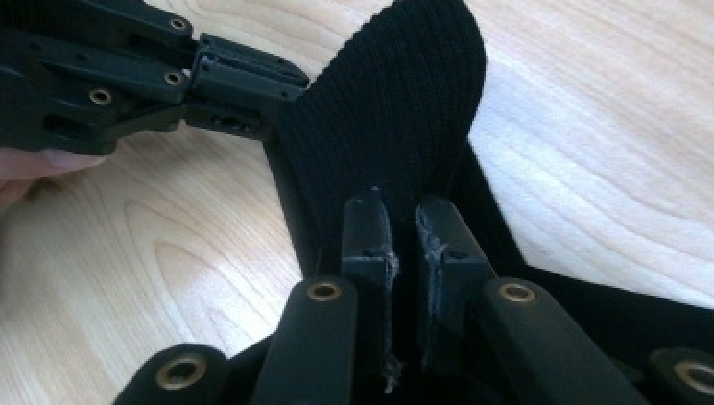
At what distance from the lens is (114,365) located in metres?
0.161

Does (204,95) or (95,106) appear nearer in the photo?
(95,106)

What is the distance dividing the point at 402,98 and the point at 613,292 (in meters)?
0.078

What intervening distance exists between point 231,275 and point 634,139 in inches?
5.99

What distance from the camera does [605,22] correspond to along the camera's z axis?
0.515 ft

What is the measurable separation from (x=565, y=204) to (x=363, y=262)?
0.092m

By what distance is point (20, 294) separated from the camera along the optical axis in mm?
184

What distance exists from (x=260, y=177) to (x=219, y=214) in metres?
0.022

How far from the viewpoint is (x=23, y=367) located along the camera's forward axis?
0.562 ft

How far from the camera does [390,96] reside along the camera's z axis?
107 mm

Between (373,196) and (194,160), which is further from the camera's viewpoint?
(194,160)

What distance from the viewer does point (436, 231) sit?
8.7cm

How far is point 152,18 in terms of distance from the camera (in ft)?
0.463

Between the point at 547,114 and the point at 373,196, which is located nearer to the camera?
the point at 373,196

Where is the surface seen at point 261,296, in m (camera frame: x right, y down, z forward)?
(-0.036, 0.035, 0.155)

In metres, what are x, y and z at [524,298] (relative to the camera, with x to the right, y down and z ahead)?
(0.028, 0.016, 0.070)

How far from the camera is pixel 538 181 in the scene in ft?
0.471
